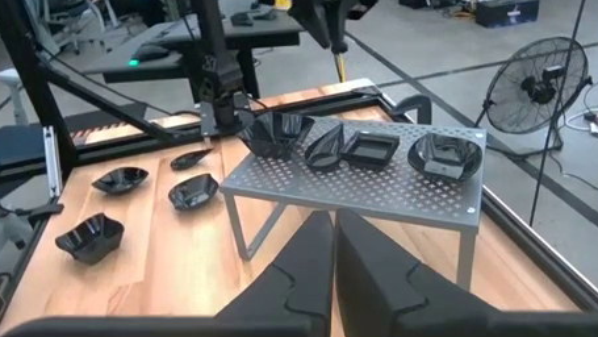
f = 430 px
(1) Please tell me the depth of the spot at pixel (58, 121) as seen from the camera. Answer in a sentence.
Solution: Seen from the camera, the spot at pixel (58, 121) lies at a depth of 0.9 m.
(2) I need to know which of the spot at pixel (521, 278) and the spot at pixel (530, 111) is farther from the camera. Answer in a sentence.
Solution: As for the spot at pixel (521, 278) and the spot at pixel (530, 111), the farther away is the spot at pixel (530, 111).
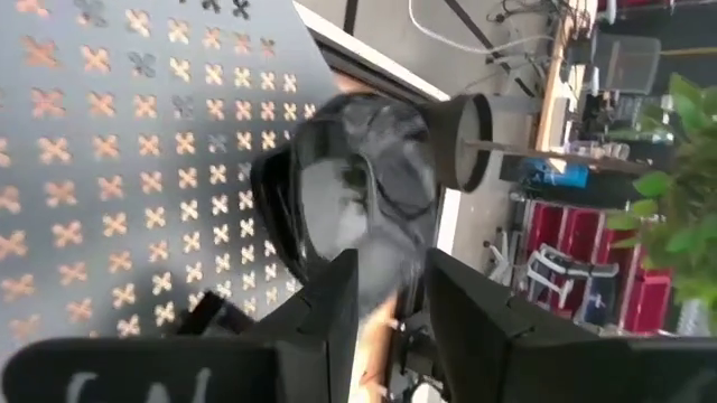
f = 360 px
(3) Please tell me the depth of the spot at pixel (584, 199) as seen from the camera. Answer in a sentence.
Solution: Seen from the camera, the spot at pixel (584, 199) lies at a depth of 3.8 m.
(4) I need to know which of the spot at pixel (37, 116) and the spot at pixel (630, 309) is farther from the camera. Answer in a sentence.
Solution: As for the spot at pixel (37, 116) and the spot at pixel (630, 309), the farther away is the spot at pixel (630, 309).
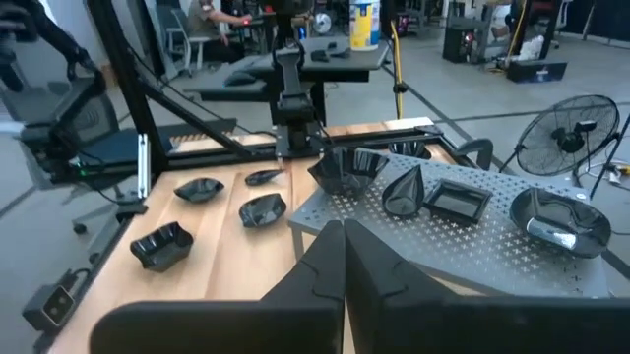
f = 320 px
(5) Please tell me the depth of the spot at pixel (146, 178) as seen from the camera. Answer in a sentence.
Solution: Seen from the camera, the spot at pixel (146, 178) lies at a depth of 0.7 m.
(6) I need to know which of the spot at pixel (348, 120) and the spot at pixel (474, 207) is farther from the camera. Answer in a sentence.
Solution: As for the spot at pixel (348, 120) and the spot at pixel (474, 207), the farther away is the spot at pixel (348, 120).
